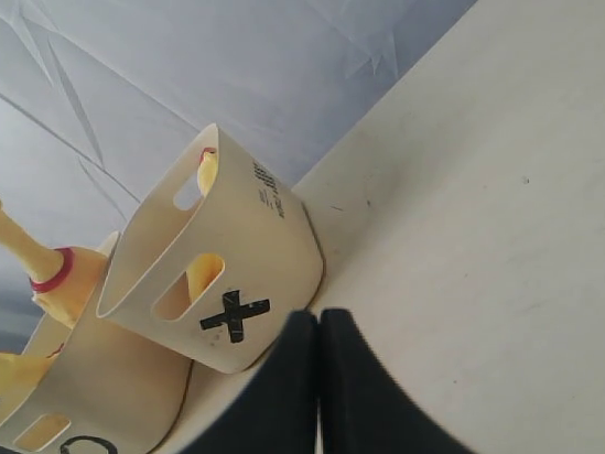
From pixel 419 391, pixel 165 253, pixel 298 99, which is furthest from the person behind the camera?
pixel 298 99

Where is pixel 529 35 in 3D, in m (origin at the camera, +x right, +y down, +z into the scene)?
(0.210, -0.177, 0.492)

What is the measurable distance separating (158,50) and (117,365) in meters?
0.43

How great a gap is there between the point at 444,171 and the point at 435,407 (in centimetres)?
21.5

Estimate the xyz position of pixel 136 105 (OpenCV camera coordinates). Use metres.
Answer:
(-0.244, -0.179, 0.803)

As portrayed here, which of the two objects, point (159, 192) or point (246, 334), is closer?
point (246, 334)

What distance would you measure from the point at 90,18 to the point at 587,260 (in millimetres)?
681

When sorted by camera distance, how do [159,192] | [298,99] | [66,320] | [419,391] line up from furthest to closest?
[298,99] → [159,192] → [66,320] → [419,391]

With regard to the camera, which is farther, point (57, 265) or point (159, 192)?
point (159, 192)

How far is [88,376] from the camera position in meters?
0.54

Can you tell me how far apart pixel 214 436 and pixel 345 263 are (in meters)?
0.44

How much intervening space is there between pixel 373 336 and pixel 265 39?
49.4cm

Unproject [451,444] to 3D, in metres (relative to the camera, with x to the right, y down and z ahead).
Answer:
(0.019, 0.027, 0.070)

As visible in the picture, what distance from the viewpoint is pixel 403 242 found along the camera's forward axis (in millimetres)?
458

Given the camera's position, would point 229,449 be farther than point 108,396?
No

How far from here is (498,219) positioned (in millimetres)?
384

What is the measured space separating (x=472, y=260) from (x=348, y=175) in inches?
10.29

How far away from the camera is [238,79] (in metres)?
0.79

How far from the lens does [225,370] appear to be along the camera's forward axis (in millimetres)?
539

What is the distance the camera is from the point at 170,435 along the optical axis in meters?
0.59

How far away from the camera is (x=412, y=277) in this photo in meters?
0.42

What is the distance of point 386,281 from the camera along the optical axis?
44.6cm

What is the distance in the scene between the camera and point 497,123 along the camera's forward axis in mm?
452
